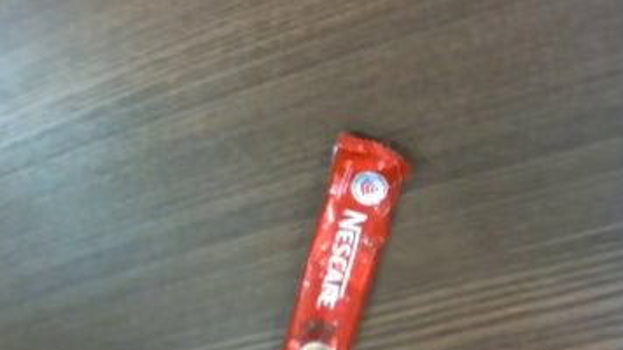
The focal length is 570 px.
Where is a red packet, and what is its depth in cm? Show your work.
Position in the image: (368, 167)
Opposite edges: (300, 288), (362, 305)
Apparent span = √((362 − 300)² + (305 − 288)²) = 64 px
Physical span ≈ 2.9 cm
Distance = focal length × physical span / apparent span = 570 × 2.9 / 64 = 25.8 cm
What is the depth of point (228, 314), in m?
0.28
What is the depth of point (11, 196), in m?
0.29
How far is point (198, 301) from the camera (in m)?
0.28
